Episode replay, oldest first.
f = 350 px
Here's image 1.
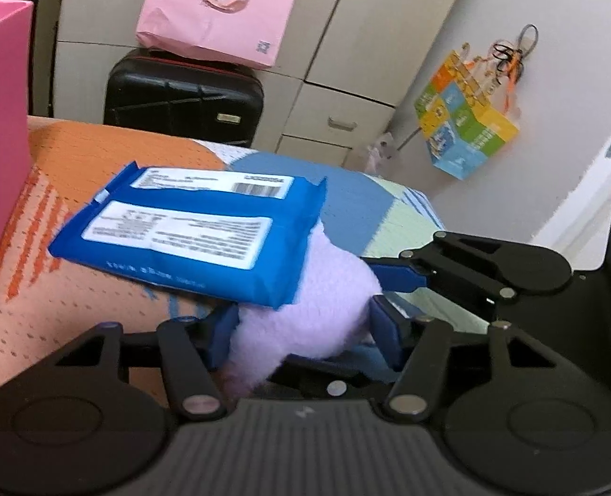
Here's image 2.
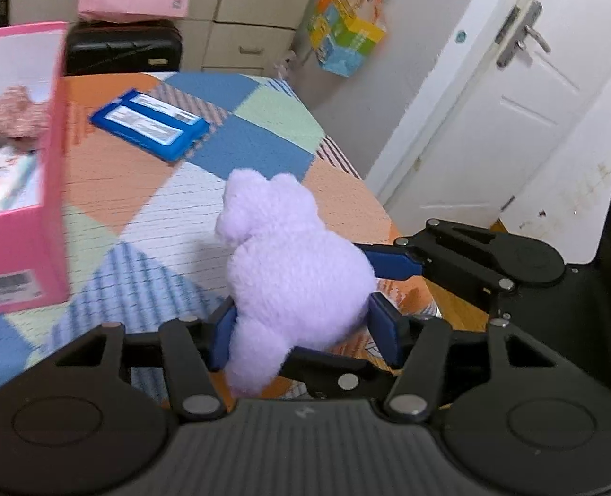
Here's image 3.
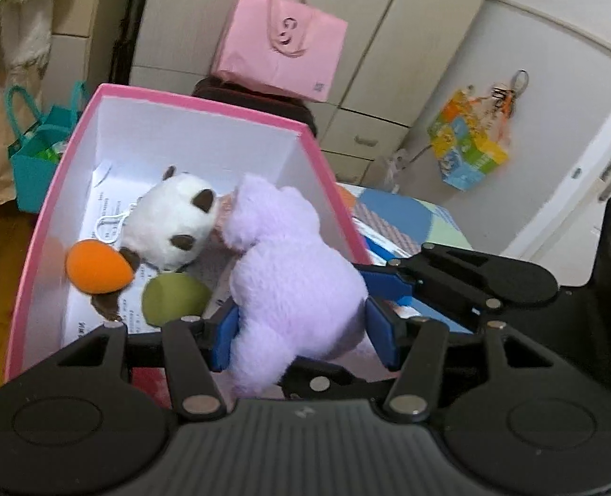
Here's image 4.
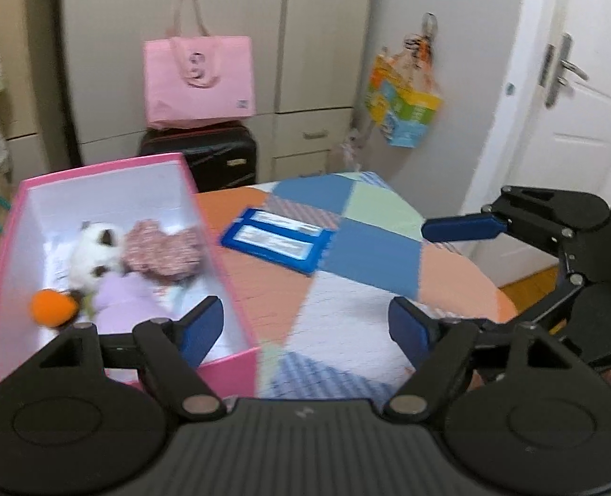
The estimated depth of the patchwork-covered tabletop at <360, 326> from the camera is 38 cm.
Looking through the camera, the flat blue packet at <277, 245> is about 43 cm away.
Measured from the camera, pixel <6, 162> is 88 cm away.
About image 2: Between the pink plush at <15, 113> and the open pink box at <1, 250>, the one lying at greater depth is the pink plush.
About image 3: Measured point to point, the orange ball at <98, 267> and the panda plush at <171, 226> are 6 cm apart.
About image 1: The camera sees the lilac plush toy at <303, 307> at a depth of 14 cm.
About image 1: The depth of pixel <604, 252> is 66 cm.
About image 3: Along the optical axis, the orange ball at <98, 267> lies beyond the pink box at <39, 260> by 8 cm.
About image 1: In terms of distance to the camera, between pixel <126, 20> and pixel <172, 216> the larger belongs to pixel <126, 20>.
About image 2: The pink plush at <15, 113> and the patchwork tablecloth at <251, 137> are 28 cm apart.
